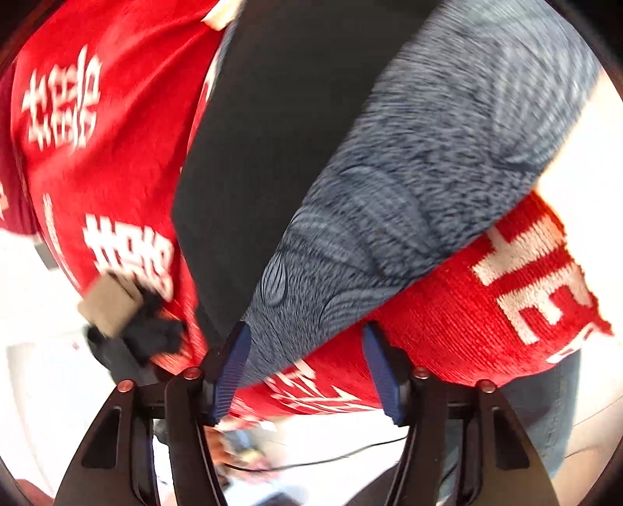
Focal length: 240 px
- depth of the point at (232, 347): 94 mm
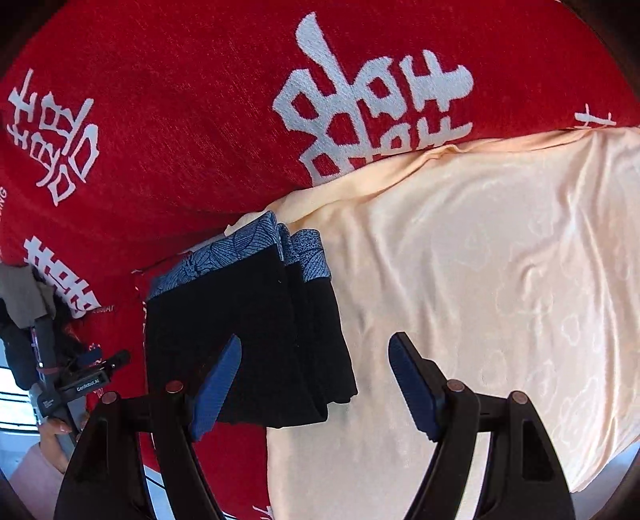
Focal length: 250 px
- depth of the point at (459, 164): 223 mm
